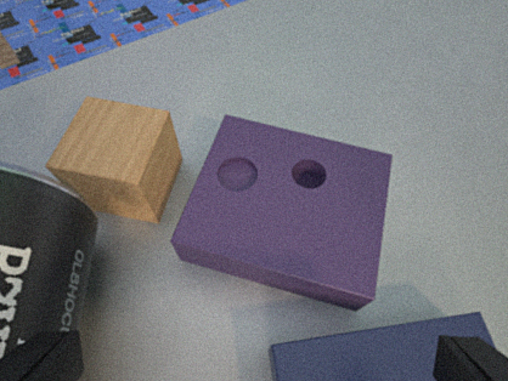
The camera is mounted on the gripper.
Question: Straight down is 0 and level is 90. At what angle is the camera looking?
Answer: 30 deg

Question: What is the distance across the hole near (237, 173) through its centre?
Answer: 18 mm

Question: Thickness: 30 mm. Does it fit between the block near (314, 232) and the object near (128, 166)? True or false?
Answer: false

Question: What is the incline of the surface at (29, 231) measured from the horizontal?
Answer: 52 deg

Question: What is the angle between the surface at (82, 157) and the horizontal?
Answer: 0 deg

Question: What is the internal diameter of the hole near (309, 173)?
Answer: 15 mm

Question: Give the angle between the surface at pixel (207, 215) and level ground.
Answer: 0 deg

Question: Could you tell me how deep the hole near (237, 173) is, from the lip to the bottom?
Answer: 4 mm

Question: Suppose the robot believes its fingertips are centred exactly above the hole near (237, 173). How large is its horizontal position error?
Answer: 74 mm

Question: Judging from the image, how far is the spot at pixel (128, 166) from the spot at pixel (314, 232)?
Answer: 77 mm

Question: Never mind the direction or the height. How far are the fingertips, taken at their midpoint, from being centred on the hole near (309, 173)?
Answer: 78 mm

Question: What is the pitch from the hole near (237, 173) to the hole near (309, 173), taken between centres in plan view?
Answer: 31 mm

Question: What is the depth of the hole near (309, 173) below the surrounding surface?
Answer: 12 mm

